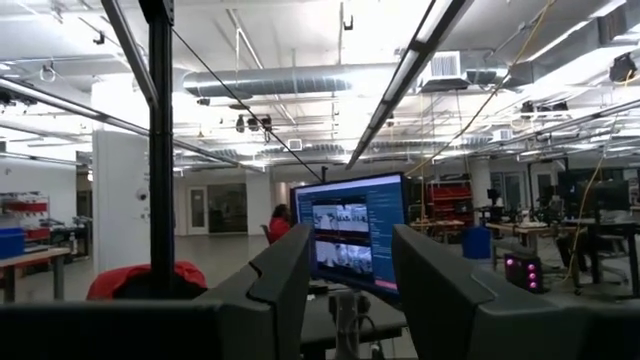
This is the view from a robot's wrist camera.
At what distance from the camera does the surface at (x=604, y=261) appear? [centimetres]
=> Close to 474.1 centimetres.
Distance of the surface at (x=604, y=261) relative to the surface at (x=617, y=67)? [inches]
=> Roughly 107.8 inches.
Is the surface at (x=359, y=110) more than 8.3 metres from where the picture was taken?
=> no
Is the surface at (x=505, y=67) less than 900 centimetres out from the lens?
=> yes
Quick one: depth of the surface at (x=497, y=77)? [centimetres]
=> Roughly 378.1 centimetres from the viewpoint.
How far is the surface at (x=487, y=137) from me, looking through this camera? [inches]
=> 230.9 inches from the camera.
